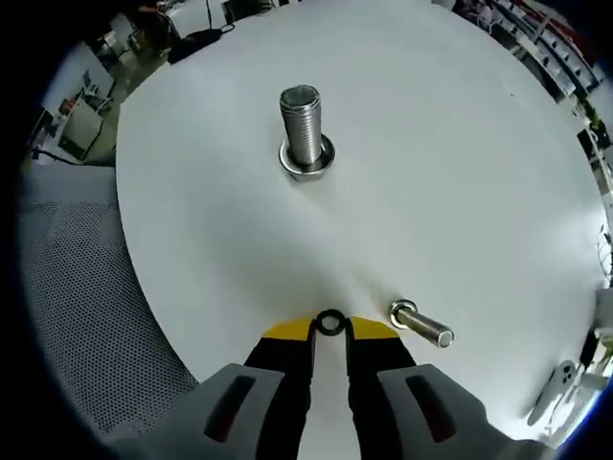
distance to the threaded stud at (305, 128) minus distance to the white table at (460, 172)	-5 cm.
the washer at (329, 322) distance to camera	12 cm.
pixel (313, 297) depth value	12 cm.
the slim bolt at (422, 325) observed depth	8 cm.
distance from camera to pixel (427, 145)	15 cm.
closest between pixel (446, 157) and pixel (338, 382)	Pixel (338, 382).
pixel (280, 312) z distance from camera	12 cm.
